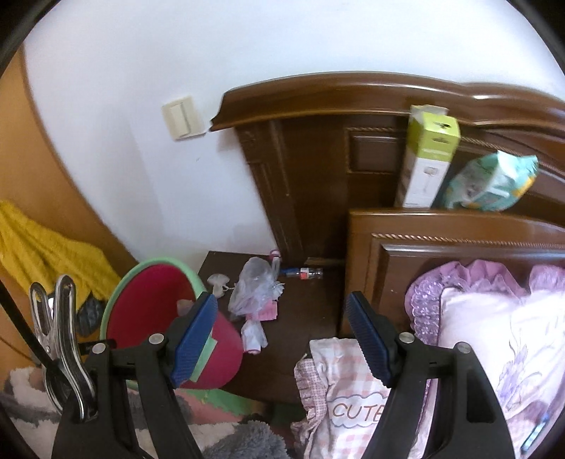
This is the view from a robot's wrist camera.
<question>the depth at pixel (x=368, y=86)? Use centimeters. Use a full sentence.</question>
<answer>The estimated depth of pixel (x=368, y=86) from the camera is 21.8 cm.</answer>
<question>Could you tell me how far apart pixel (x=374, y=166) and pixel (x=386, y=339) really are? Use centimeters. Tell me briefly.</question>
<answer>Straight-line distance, pixel (x=374, y=166) to pixel (x=386, y=339): 32.0 cm.</answer>
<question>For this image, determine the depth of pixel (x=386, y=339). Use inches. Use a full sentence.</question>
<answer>The distance from the camera to pixel (x=386, y=339) is 2.9 in.</answer>
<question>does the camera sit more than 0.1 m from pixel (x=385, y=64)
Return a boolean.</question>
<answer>true</answer>
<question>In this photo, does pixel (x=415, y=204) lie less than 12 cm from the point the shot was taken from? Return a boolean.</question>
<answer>false</answer>
